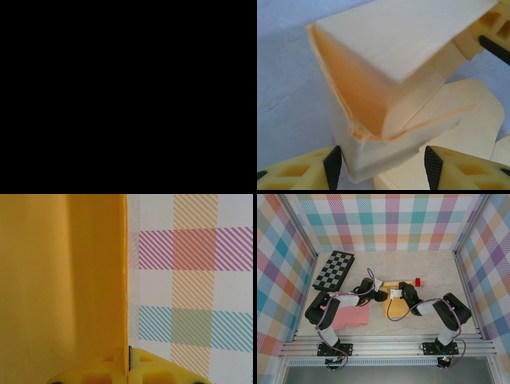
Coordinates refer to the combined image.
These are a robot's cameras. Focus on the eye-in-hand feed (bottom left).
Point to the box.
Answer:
(37, 260)

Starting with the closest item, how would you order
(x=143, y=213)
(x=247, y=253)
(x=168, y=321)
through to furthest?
(x=247, y=253) → (x=143, y=213) → (x=168, y=321)

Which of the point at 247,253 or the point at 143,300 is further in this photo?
the point at 143,300

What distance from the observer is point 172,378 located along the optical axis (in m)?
0.07

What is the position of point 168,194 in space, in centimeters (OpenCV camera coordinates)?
(9.0, -20.2, 43.5)

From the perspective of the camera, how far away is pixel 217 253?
0.43 m

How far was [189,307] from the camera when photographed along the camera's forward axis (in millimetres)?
470

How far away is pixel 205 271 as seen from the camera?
444 millimetres

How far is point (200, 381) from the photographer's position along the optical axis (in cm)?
6.4

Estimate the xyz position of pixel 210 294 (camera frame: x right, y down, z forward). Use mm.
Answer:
(183, 11, 450)

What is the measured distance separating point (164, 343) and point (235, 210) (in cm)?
32.9

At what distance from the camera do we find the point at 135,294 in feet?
1.53

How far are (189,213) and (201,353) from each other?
31.5 cm

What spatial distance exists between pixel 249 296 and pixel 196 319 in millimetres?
119

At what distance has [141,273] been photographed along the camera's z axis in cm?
48.7

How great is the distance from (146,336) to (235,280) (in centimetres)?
23.7

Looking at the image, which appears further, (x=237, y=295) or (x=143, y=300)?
(x=143, y=300)

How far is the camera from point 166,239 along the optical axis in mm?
455
